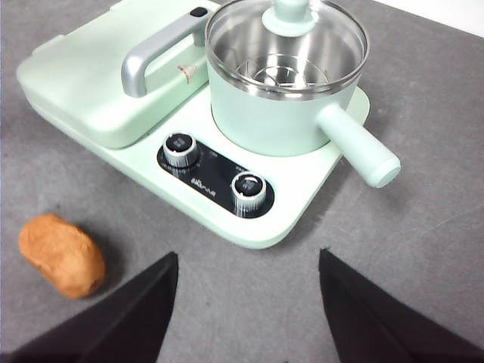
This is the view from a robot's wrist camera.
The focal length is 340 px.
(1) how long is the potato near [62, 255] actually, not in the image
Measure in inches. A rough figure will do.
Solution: 4 inches
